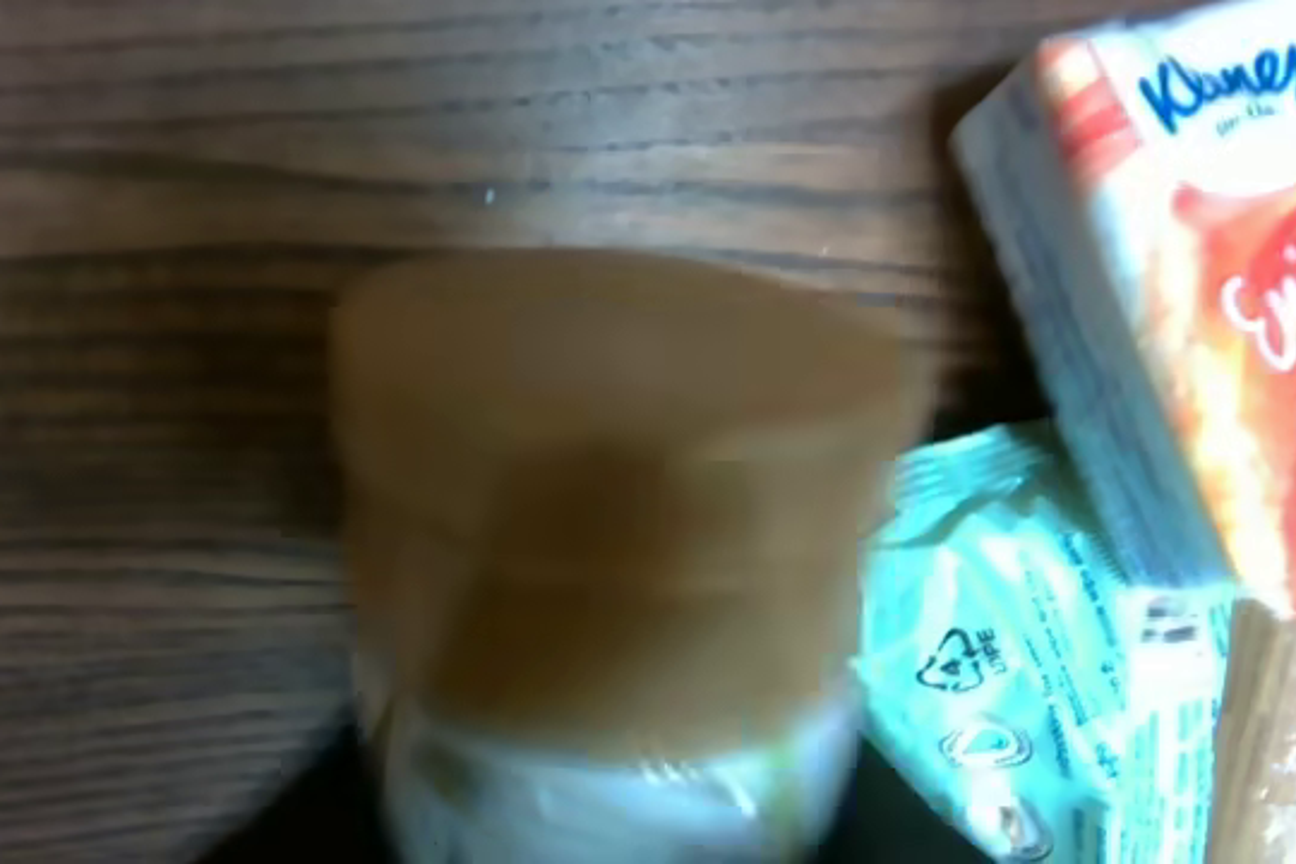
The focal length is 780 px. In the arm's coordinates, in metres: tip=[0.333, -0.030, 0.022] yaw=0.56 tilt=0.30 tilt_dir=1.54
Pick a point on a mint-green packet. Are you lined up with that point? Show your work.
Mint-green packet: at (1038, 668)
Going straight down, the gripper lands at: (550, 604)
Gap right in the image ≈ 0.067 m
Gap up in the image ≈ -0.002 m
Image right, in the arm's axes = (cos(yaw), sin(yaw)) = (cos(0.56), sin(0.56)) = (0.847, 0.531)
Image up, in the arm's axes = (-sin(yaw), cos(yaw)) = (-0.531, 0.847)
Move = gap right × image right + gap up × image up = 0.067 × (0.847, 0.531) + (-0.002) × (-0.531, 0.847) = (0.058, 0.034) m
Goal = tip + move = (0.333, -0.030) + (0.058, 0.034) = (0.391, 0.004) m
Length of the move = √(0.058² + 0.034²) = 0.067 m
Lined up (within 0.02 m)? 0.067 ≥ 0.02, so no
